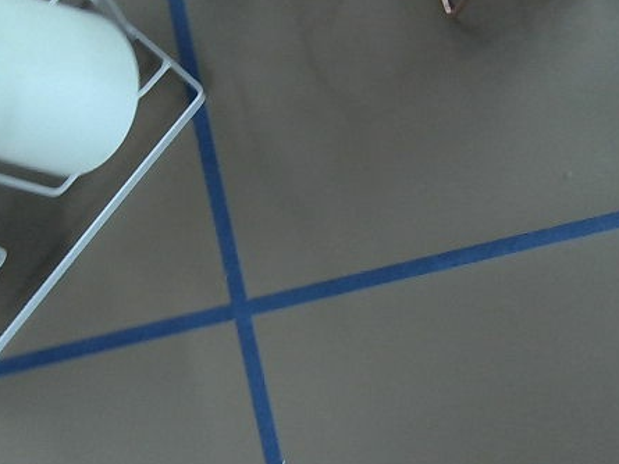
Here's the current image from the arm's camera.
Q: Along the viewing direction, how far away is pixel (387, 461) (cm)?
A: 37.8 centimetres
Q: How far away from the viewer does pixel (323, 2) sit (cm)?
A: 39.3 centimetres
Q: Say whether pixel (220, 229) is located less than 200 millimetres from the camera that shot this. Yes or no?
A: No
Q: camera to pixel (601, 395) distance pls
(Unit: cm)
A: 38.3 centimetres
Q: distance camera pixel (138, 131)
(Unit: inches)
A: 15.2 inches
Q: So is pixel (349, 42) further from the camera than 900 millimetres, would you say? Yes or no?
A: No
